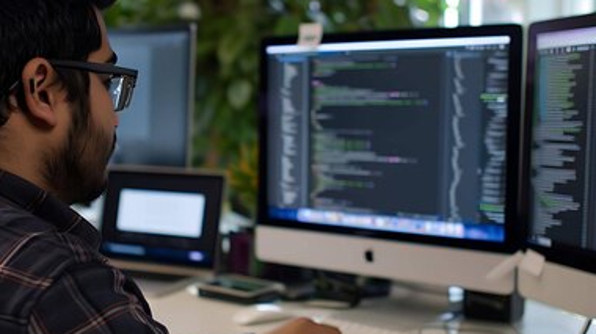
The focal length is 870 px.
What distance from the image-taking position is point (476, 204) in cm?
153

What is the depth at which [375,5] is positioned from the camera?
2.50 m

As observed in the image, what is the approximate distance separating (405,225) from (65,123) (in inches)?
32.8

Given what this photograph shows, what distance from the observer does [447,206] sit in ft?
5.10

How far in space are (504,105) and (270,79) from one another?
1.59 feet

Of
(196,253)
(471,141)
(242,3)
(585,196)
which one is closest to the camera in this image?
(585,196)

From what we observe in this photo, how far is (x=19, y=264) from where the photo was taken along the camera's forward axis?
2.46 ft

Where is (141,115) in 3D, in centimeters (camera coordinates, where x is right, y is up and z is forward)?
(-38, 13, 210)

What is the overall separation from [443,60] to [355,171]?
0.27 meters

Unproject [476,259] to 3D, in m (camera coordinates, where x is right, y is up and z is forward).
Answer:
(0.31, -0.16, 1.53)

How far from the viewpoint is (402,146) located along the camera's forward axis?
159 centimetres

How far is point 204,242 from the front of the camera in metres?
1.86

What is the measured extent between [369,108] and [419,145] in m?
0.12

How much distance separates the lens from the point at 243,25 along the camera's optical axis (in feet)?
7.85

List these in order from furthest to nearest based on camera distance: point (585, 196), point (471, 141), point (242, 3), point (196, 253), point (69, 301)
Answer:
point (242, 3), point (196, 253), point (471, 141), point (585, 196), point (69, 301)

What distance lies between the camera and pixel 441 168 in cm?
156

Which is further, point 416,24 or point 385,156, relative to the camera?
point 416,24

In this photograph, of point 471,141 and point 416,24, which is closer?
point 471,141

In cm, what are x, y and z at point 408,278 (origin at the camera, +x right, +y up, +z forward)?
(20, -20, 159)

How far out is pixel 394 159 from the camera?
1.60 metres

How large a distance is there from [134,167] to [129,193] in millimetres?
86

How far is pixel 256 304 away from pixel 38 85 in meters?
0.97

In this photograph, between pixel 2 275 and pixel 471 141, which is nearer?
pixel 2 275
